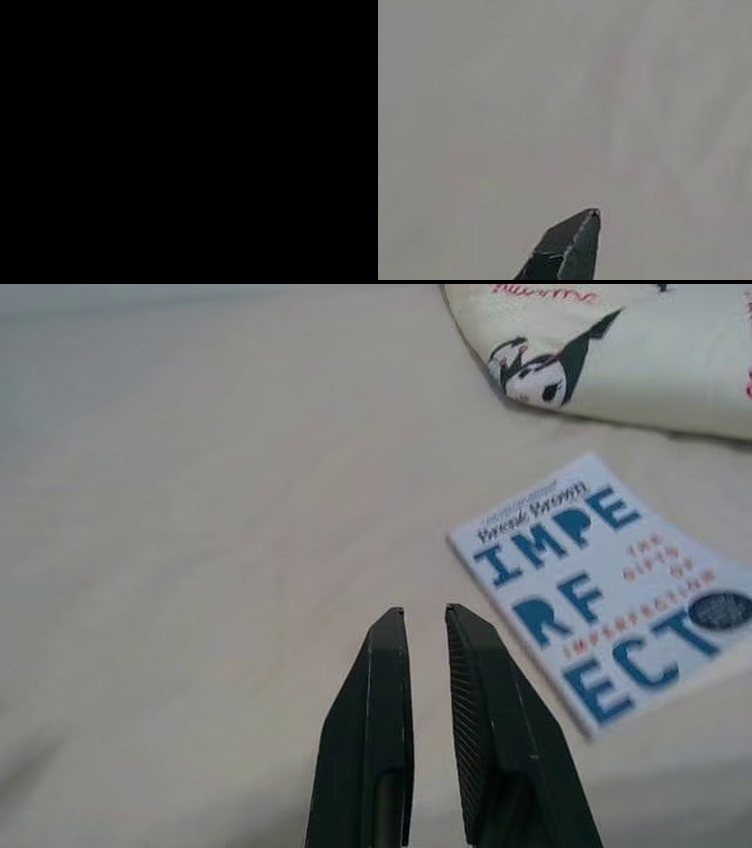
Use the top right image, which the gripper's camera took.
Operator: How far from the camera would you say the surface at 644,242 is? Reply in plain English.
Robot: Along the camera's viewing axis, the surface at 644,242 is 0.350 meters out.
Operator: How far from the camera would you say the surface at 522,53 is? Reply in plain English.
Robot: Along the camera's viewing axis, the surface at 522,53 is 0.484 meters out.
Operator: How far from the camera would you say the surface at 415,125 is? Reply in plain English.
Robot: Along the camera's viewing axis, the surface at 415,125 is 0.423 meters out.
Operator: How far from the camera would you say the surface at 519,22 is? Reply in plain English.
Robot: Along the camera's viewing axis, the surface at 519,22 is 0.515 meters out.
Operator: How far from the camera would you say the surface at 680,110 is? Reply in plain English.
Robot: Along the camera's viewing axis, the surface at 680,110 is 0.438 meters out.
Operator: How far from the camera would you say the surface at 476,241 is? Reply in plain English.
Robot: Along the camera's viewing axis, the surface at 476,241 is 0.352 meters out.
